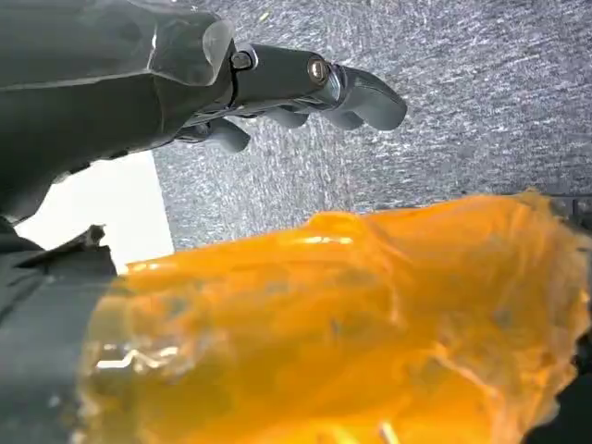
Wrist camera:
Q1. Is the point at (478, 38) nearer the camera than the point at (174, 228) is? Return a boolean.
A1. true

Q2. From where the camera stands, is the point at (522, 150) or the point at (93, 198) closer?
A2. the point at (522, 150)

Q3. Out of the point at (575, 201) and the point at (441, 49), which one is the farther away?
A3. the point at (441, 49)

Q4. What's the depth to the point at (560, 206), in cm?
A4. ~54.0 cm

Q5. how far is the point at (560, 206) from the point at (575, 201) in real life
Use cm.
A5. ~1.9 cm

